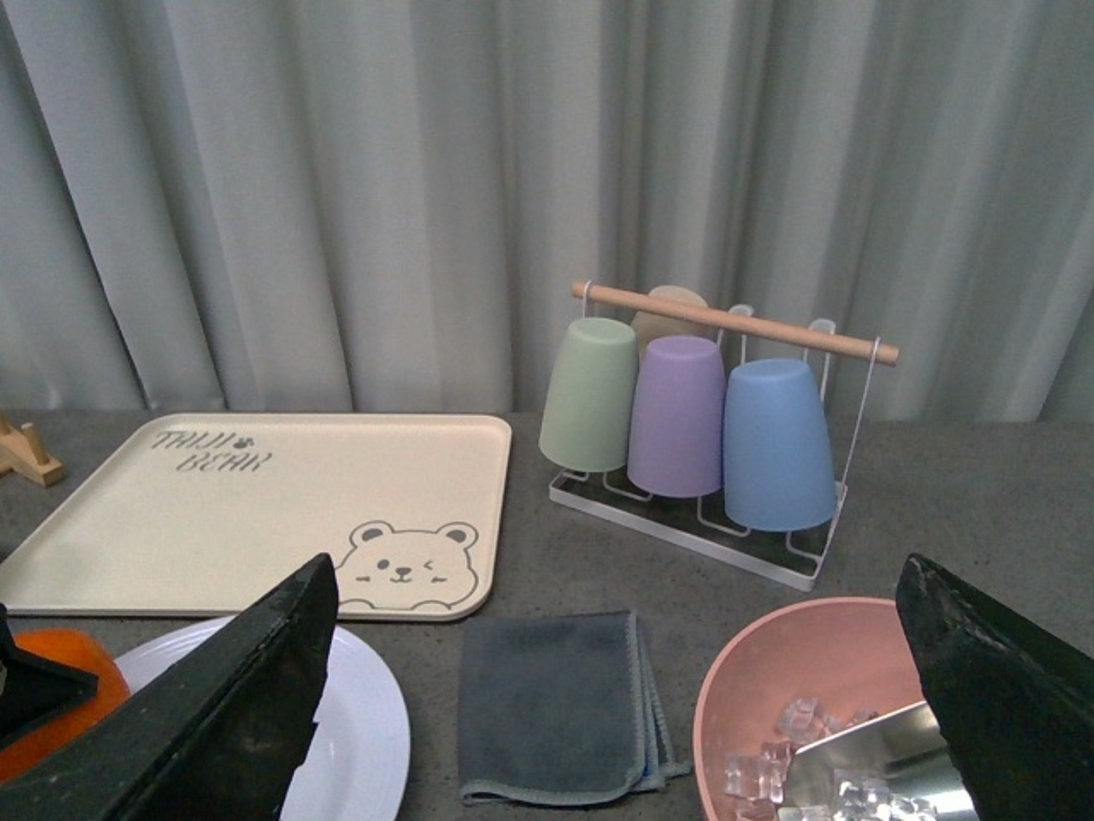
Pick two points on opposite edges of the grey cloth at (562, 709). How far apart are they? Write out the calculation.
True size ≈ 12.3 cm
Opposite edges: (458, 714), (660, 706)
Size in the image = √((660 - 458)² + (714 - 706)²) = 202 px
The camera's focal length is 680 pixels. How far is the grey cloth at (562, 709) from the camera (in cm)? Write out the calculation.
Depth = focal length × true size / size in the image = 680 × 12.3 / 202 = 41.4 cm
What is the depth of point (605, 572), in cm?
52.9
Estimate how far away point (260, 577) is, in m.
0.529
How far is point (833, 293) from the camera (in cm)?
69.1
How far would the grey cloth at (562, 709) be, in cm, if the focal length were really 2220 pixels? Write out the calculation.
Depth = focal length × true size / size in the image = 2220 × 12.3 / 202 = 135.2 cm
